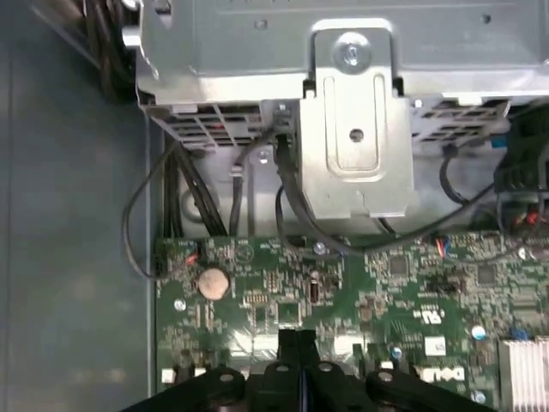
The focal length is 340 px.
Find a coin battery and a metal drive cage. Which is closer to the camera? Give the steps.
Coin battery: at (213, 281), depth ~ 22.1 cm
Metal drive cage: at (356, 129), depth ~ 14.9 cm
Compare the depths: 14.9 < 22.1
Closer: metal drive cage
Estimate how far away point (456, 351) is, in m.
0.222
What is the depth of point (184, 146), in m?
0.233
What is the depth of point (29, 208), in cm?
11.6
